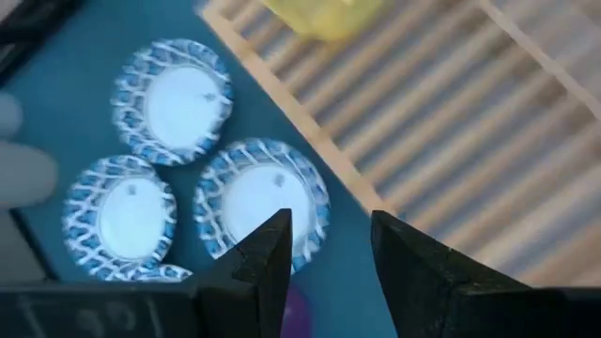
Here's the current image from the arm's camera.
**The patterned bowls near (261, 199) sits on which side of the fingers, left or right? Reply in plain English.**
In this image, the patterned bowls near (261, 199) sits on the gripper's left.

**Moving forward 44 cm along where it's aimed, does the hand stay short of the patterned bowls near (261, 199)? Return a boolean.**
False

